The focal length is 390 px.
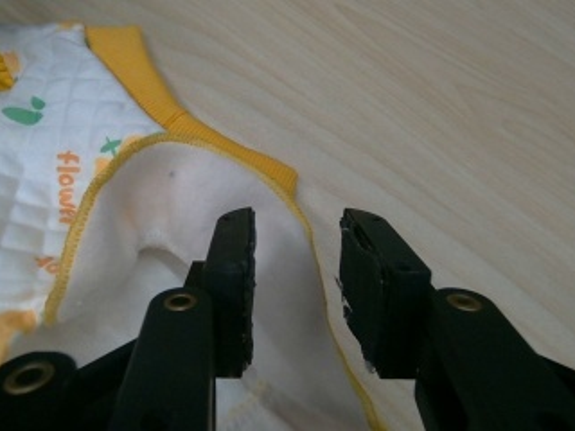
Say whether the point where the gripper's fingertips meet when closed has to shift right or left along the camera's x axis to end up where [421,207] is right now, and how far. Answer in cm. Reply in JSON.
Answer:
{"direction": "right", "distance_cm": 5.4}

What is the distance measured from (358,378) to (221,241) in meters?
0.088

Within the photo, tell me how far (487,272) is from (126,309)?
13.8 centimetres

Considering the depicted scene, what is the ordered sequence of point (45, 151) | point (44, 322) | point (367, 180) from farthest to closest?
1. point (367, 180)
2. point (45, 151)
3. point (44, 322)

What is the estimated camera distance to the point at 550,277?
16.0 centimetres

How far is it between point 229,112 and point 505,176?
0.126m

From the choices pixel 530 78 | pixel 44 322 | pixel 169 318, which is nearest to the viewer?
pixel 169 318

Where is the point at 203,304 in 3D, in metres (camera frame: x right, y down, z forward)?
(-0.015, 0.016, 0.068)

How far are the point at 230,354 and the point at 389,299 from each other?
31 mm

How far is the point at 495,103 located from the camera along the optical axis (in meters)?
0.190

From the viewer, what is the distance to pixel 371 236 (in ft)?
0.274

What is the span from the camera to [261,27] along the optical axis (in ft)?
0.647

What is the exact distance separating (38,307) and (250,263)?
0.075 meters

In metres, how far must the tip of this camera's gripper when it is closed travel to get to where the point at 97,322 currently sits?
0.073

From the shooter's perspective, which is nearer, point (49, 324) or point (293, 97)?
point (49, 324)

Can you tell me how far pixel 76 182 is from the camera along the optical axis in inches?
5.53

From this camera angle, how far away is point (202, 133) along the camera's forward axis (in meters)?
0.167

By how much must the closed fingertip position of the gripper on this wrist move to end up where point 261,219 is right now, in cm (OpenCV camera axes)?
(-1.0, -0.5, 0.2)

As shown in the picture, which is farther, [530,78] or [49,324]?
[530,78]

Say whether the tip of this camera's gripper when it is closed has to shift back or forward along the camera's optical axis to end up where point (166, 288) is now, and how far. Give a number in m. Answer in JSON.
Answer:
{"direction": "forward", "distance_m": 0.024}

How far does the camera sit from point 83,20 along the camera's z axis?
191 mm

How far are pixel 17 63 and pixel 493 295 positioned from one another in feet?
0.698

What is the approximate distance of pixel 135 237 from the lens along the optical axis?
129mm

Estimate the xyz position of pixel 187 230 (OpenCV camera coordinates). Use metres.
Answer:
(-0.032, 0.005, 0.125)

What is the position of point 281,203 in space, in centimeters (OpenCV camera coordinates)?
(-0.2, -0.3, 11.4)

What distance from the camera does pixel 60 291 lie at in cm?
10.7
